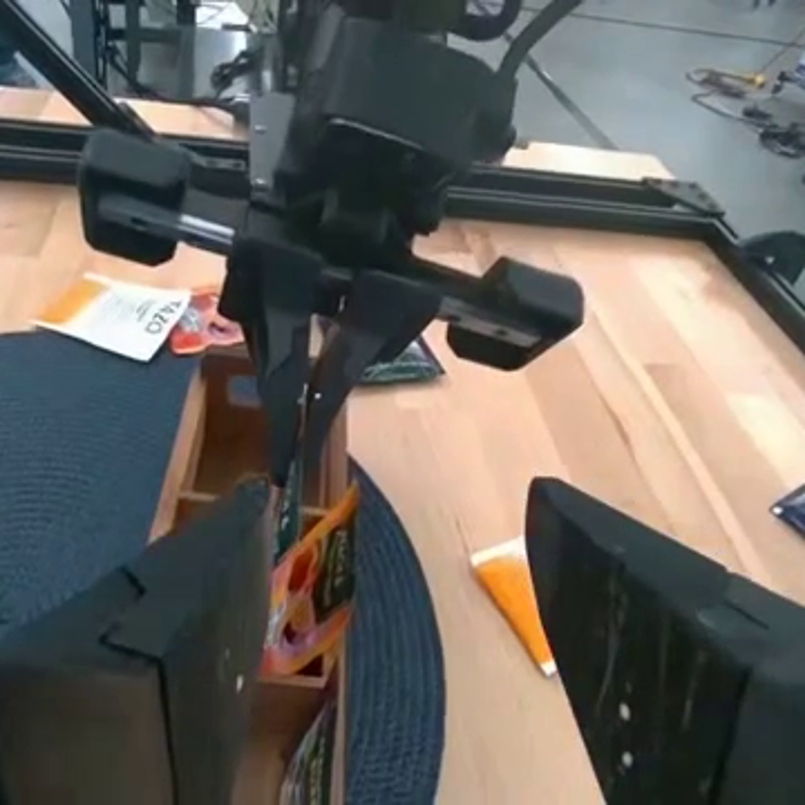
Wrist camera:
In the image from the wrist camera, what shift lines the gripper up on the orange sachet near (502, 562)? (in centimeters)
7.0 centimetres to the right and 14.8 centimetres down.
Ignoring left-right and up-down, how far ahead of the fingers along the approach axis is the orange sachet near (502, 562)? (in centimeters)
Roughly 21.3 centimetres.
